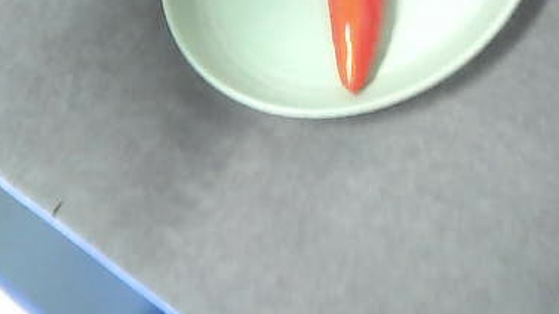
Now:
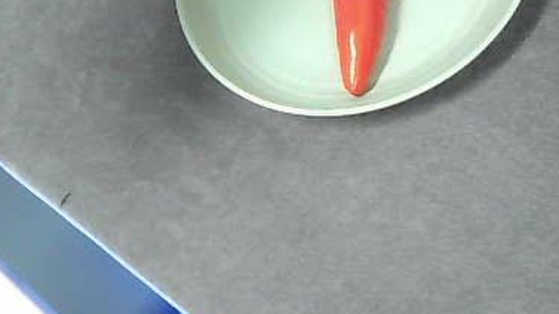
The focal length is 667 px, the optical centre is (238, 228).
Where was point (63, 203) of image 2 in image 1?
[55, 213]
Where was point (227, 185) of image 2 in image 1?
[224, 190]
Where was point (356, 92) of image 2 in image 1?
[354, 89]
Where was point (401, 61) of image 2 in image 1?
[400, 55]
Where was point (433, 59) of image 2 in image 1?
[433, 51]
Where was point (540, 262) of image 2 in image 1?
[552, 262]
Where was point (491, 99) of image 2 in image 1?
[495, 91]
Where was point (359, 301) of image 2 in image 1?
[364, 307]
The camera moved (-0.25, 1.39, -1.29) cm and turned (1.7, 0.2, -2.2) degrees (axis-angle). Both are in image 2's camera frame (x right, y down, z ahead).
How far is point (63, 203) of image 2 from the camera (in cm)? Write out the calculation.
Same point in image 1: (55, 213)
Lens distortion: small
Without the rotation = (55, 213) rotated by (-1.7, -0.2, 2.2) degrees = (53, 226)
Parallax in y = 226 - 203 = 23 px
Pixels from centre = 226 - 228 = -2 px
Depth = (focal length * move down - pixels from centre * move ahead) / parallax = (667 * 1.39 - (-2) * (-1.29)) / 23 = (927.13 - 2.58) / 23 = 924.55 / 23 = 40.2 cm
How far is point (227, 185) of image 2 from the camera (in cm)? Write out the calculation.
Same point in image 1: (224, 190)
Lens distortion: small
Without the rotation = (224, 190) rotated by (-1.7, -0.2, 2.2) degrees = (223, 209)
Parallax in y = 209 - 185 = 24 px
Pixels from centre = 209 - 228 = -19 px
Depth = (focal length * move down - pixels from centre * move ahead) / parallax = (667 * 1.39 - (-19) * (-1.29)) / 24 = (927.13 - 24.51) / 24 = 902.62 / 24 = 37.6 cm
